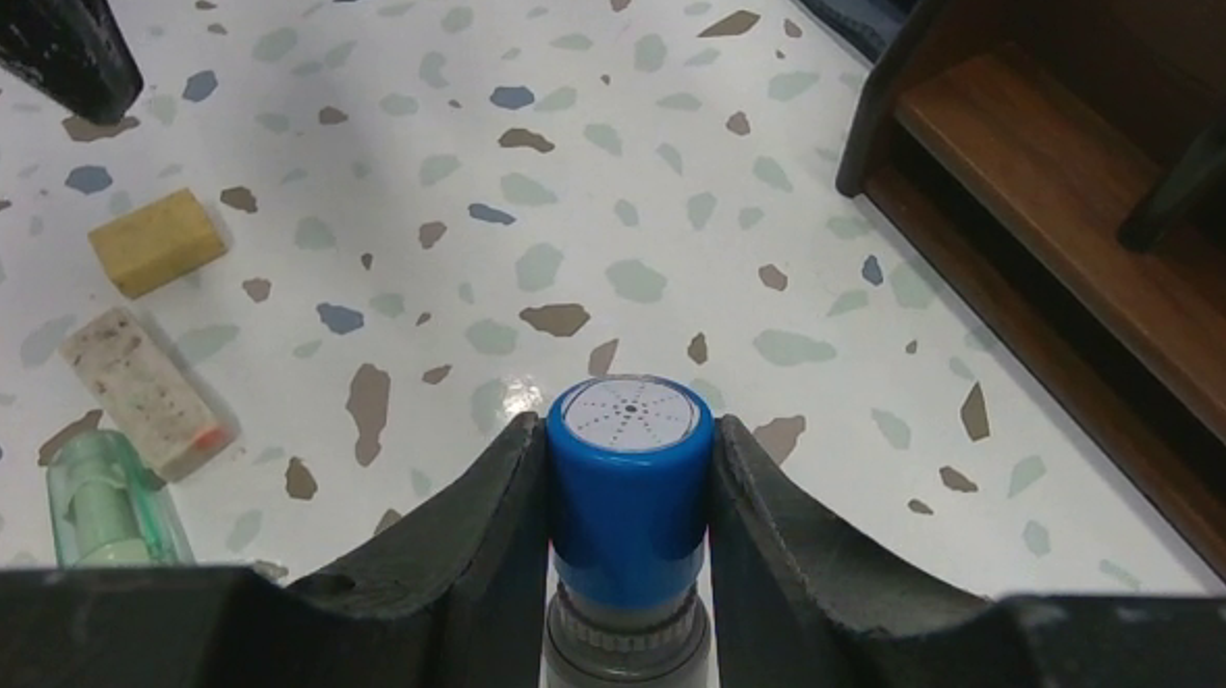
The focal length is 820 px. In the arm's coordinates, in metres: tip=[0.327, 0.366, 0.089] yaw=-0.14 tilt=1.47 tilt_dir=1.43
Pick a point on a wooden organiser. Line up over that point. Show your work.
Wooden organiser: at (1106, 3)
Where the gripper would land: (628, 437)
Gap right in the image ≈ 0.123 m
Gap up in the image ≈ 0.121 m
Image right, in the arm's axes = (cos(yaw), sin(yaw)) = (cos(-0.14), sin(-0.14)) = (0.990, -0.140)
Image up, in the arm's axes = (-sin(yaw), cos(yaw)) = (0.140, 0.990)
Move = gap right × image right + gap up × image up = 0.123 × (0.990, -0.140) + 0.121 × (0.140, 0.990) = (0.139, 0.103) m
New position = tip + move = (0.327, 0.366) + (0.139, 0.103) = (0.466, 0.469) m
Distance to move = √(0.139² + 0.103²) = 0.173 m
Already lined up (within 0.02 m)? 0.173 ≥ 0.02, so no
